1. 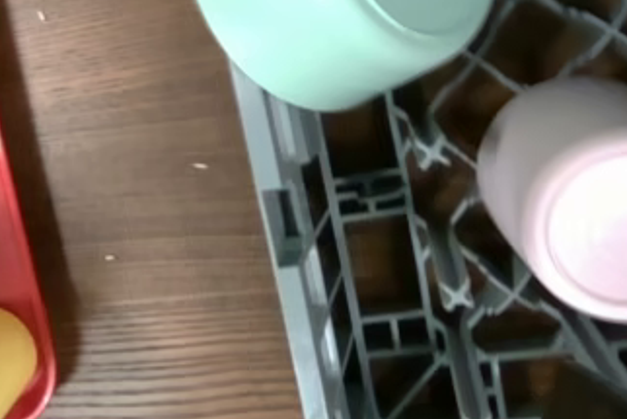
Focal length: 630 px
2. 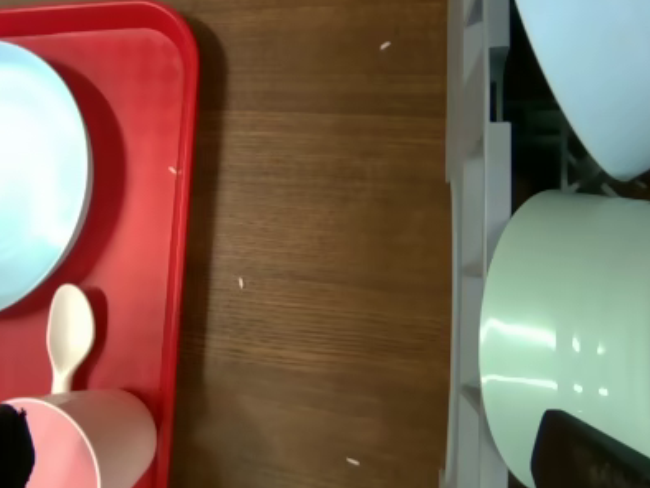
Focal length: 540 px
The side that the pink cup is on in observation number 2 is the left.
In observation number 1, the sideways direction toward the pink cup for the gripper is right.
